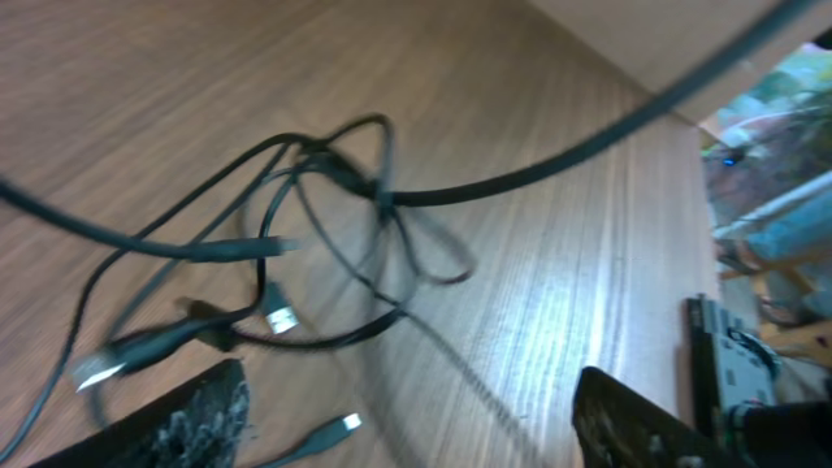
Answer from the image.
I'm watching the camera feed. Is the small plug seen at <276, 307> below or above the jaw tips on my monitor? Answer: above
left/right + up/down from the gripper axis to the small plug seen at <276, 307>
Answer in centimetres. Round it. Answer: 9 cm to the left, 8 cm down
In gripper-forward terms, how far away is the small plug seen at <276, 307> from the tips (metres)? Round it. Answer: 0.14 m
